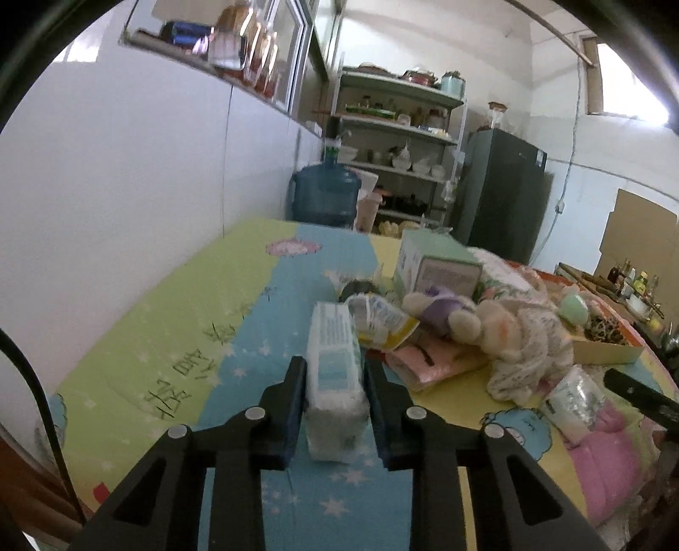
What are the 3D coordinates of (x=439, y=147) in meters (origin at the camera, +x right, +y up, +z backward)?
(0.886, 1.289, -1.873)

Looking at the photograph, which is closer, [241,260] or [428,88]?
[241,260]

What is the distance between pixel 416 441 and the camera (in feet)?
0.219

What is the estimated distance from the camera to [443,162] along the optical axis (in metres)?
1.857

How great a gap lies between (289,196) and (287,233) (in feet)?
1.983

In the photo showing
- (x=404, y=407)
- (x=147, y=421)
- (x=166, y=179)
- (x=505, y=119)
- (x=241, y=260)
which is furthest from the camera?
(x=505, y=119)

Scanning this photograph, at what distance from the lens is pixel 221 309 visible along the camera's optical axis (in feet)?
0.729

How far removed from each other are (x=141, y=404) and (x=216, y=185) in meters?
0.352

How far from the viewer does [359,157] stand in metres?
1.878

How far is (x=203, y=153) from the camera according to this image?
0.294m

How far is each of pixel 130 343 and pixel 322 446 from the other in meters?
0.176

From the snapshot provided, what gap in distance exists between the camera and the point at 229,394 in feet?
0.478

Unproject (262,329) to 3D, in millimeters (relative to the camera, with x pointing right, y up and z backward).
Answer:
(-61, -27, -206)

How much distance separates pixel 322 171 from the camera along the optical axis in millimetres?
916

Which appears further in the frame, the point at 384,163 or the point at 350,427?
the point at 384,163

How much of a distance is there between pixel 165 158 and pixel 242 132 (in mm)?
242

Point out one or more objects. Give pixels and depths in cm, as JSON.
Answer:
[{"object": "crumpled yellow-edged wrapper", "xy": [382, 322], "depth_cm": 19.1}, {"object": "green-topped carton", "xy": [437, 263], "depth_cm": 21.8}, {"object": "pale patterned dress", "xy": [540, 340], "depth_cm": 14.5}, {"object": "pink pouch", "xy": [429, 360], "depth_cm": 17.2}, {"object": "pale blue label", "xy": [335, 373], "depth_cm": 9.2}, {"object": "worktop", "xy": [178, 339], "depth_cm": 17.8}]

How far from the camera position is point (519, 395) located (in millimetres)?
151
